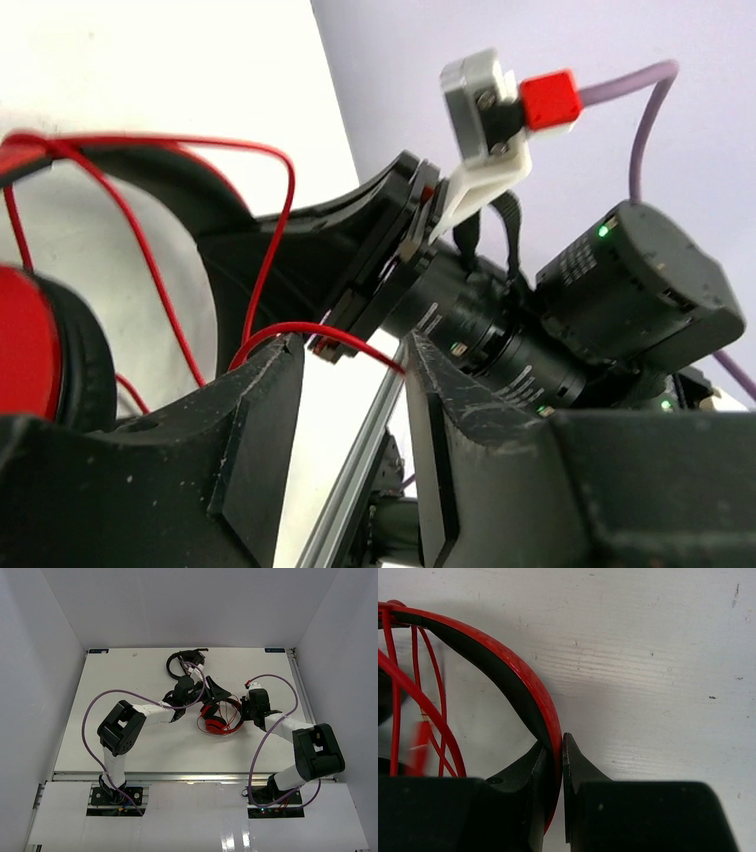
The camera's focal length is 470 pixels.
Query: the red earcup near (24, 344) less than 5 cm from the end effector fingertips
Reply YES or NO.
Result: NO
